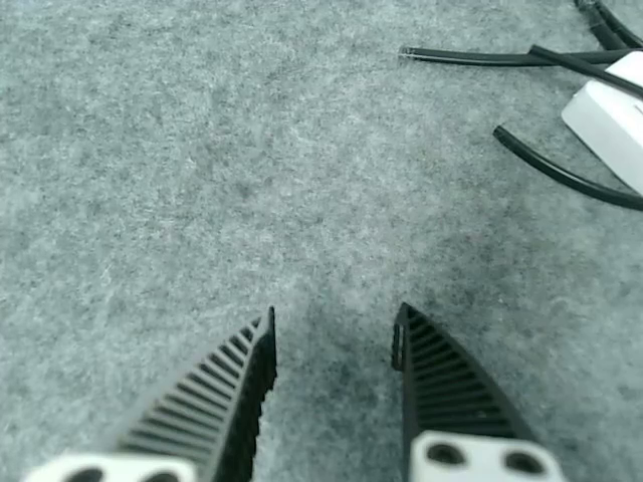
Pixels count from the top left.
**Question:** What's the z-distance of the spot at pixel column 49, row 250 from the camera in centimetres?
**Answer:** 14.3 cm

**Question:** Please tell me the depth of the spot at pixel column 220, row 352 as seen from the camera. In centimetres, please.
**Answer:** 10.2 cm

**Question:** How far are the spot at pixel column 54, row 190 and the spot at pixel column 45, row 337 from each other in centimetres?
**Answer:** 4.7 cm

**Question:** Find the depth of the spot at pixel column 45, row 337. In centimetres, please.
**Answer:** 13.7 cm

